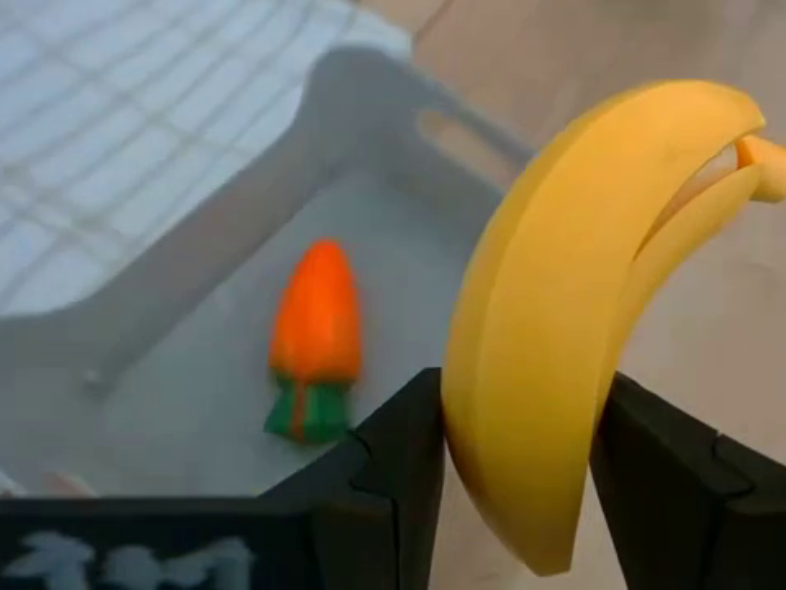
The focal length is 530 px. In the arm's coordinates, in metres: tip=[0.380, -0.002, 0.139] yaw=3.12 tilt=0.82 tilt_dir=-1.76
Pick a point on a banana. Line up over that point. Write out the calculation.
Banana: at (596, 226)
Spot straight below the gripper: (513, 386)
Offset right in the picture ≈ 0.004 m
Offset up in the picture ≈ 0.014 m
Picture right, in the arm's axes = (cos(yaw), sin(yaw)) = (cos(3.12), sin(3.12)) = (-1.000, 0.022)
Picture up, in the arm's axes = (-sin(yaw), cos(yaw)) = (-0.022, -1.000)
Move = offset right * picture right + offset up * picture up = 0.004 * (-1.000, 0.022) + 0.014 * (-0.022, -1.000) = (-0.004, -0.014) m
New position = tip + move = (0.380, -0.002) + (-0.004, -0.014) = (0.376, -0.016) m
Length of the move = sqrt((-0.004)^2 + (-0.014)^2) = 0.015 m
Lined up before moving (within 0.02 m)? 0.015 < 0.02, so yes
